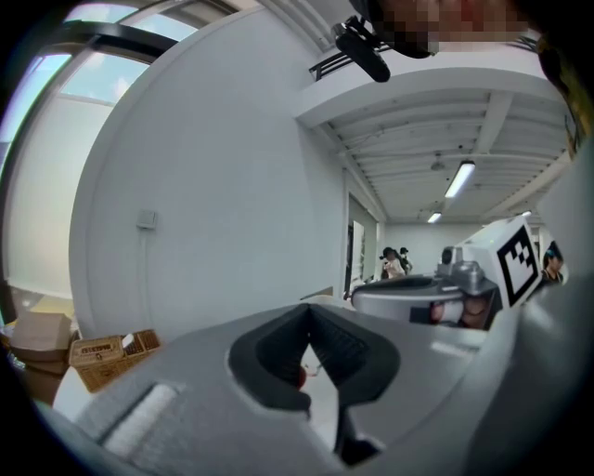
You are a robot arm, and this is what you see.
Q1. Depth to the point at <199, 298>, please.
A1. 59.3cm

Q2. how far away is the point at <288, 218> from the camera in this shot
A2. 109.7cm

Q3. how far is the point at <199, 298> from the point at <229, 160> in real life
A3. 78.2cm

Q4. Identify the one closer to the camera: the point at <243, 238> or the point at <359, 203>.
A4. the point at <243, 238>

